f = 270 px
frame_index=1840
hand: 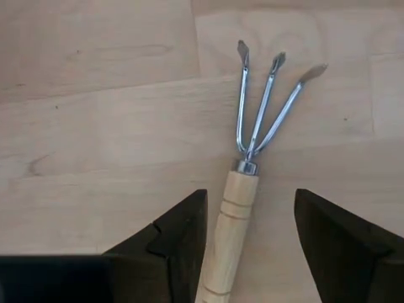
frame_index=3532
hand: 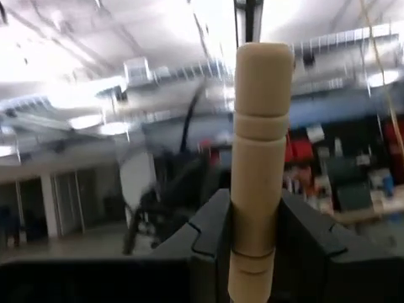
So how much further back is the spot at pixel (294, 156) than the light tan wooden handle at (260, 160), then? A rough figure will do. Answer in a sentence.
It's 2.00 m farther away.
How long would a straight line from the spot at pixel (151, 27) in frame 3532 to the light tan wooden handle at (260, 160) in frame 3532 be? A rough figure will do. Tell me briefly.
3.61 m
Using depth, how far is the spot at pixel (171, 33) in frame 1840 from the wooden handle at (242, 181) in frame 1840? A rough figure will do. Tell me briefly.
0.10 m or so.
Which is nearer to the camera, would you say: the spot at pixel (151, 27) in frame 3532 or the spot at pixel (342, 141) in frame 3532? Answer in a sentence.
That's the spot at pixel (151, 27) in frame 3532.
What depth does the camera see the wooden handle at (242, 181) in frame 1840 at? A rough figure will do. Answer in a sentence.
The depth is 0.16 m.
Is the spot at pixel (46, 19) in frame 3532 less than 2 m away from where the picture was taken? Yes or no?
No.
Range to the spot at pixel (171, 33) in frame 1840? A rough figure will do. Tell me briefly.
Depth: 0.17 m.
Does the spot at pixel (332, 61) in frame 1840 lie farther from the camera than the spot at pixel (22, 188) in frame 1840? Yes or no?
No.
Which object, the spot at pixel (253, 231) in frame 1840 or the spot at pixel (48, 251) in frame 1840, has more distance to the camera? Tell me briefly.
The spot at pixel (48, 251) in frame 1840, by depth.
